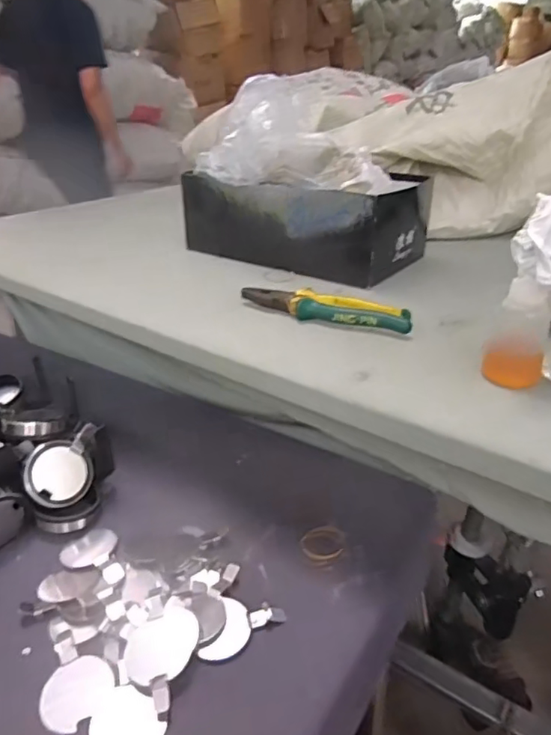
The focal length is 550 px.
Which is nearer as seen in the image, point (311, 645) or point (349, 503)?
point (311, 645)

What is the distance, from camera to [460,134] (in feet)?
2.733

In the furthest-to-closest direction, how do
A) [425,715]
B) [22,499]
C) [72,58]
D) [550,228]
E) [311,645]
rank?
1. [72,58]
2. [425,715]
3. [22,499]
4. [311,645]
5. [550,228]

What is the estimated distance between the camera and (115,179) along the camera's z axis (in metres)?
2.018

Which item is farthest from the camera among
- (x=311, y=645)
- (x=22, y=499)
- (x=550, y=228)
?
(x=22, y=499)

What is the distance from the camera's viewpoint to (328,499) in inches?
24.55

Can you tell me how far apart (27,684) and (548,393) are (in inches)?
19.41

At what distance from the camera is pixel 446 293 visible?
0.676m

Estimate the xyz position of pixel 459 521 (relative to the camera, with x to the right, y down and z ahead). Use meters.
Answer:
(0.302, 0.253, 0.901)

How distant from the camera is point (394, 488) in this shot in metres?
0.619

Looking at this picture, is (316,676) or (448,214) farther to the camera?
(448,214)

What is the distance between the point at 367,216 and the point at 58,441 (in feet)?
1.451

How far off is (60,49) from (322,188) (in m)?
1.678

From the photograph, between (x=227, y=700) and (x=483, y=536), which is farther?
(x=483, y=536)

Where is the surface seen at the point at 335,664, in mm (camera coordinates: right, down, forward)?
(49, 243, 449)

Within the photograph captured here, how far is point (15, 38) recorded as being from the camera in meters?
1.902

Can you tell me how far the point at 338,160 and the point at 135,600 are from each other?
579 millimetres

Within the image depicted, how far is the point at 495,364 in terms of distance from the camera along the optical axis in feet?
1.602

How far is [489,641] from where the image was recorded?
0.898m

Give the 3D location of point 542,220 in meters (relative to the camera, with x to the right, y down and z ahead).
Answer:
(0.205, -0.113, 0.421)

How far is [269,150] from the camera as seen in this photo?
710 mm

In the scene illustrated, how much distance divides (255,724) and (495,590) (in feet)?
1.775

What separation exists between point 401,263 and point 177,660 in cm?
54.6
